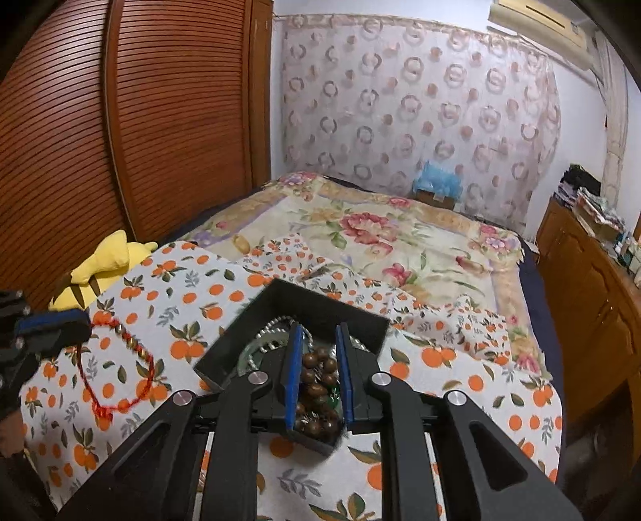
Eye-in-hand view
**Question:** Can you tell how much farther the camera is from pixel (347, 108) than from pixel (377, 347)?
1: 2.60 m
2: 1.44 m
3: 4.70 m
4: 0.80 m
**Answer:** 2

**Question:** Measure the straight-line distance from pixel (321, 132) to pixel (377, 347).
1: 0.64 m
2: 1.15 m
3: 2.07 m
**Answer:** 3

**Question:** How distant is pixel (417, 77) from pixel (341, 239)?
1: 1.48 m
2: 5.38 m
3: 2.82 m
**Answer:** 1

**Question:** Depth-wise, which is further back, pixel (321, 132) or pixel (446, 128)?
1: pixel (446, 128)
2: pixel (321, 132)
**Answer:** 2

